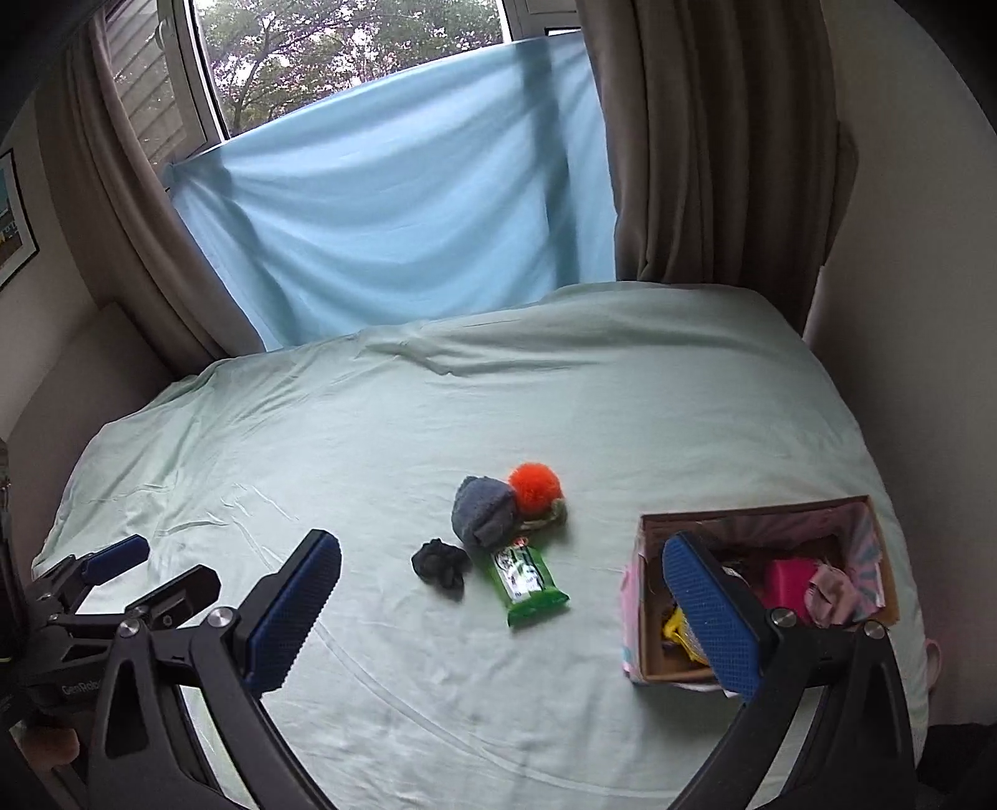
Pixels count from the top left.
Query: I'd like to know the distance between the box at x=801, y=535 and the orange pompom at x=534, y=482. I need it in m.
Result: 0.361
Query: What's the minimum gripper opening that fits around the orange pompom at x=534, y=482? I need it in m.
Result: 0.058
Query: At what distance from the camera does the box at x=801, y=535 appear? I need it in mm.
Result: 350
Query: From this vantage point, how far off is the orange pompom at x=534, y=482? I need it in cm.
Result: 47.5
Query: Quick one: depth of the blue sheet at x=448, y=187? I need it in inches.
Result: 32.4
